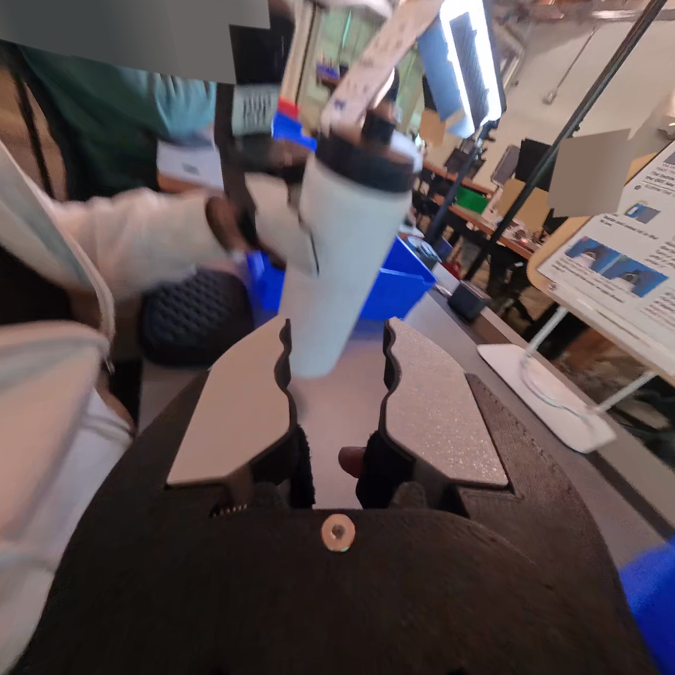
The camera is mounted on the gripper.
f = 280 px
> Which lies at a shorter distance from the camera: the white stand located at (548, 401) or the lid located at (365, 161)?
The lid
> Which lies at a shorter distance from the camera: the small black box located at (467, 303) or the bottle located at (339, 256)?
The bottle
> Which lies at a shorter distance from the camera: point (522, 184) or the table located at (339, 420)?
The table located at (339, 420)
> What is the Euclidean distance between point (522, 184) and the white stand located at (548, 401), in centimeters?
183.8 cm
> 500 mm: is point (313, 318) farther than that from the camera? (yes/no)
No
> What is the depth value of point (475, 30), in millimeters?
656 mm
